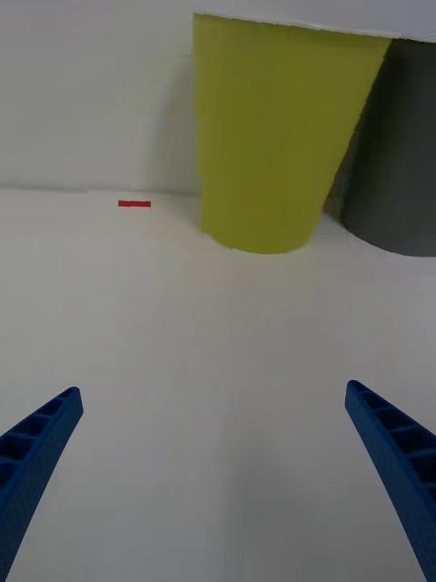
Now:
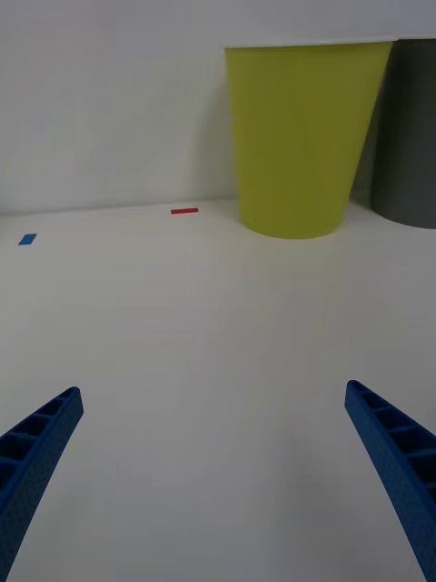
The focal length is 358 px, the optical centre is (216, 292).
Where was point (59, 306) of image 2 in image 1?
out of view
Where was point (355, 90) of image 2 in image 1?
[346, 93]
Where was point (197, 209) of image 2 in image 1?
[150, 204]
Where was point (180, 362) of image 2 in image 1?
[100, 420]
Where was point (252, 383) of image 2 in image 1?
[190, 458]
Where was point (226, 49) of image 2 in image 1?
[197, 16]
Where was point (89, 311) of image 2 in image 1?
out of view
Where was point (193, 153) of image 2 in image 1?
[151, 138]
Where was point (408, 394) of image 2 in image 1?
[377, 483]
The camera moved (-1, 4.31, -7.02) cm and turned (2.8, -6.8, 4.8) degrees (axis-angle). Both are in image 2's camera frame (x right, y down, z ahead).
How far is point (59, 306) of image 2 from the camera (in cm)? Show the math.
Match in image 1: out of view, so can't triangulate
Depth ≈ 39.3 cm
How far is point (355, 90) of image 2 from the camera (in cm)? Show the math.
Match in image 1: (346, 93)
Lens distortion: small
Without the rotation = (346, 93) rotated by (-2.8, 6.8, -4.8) degrees = (375, 94)
Shift in x = 375 − 355 = 20 px
Pixels from centre = 375 − 216 = 159 px
Depth = (focal length × move right − pixels from centre × move ahead) / shift = (358 × (-1) − 159 × (-7.02)) / 20 = (-358 − (-1116.18)) / 20 = 758.18 / 20 = 37.9 cm
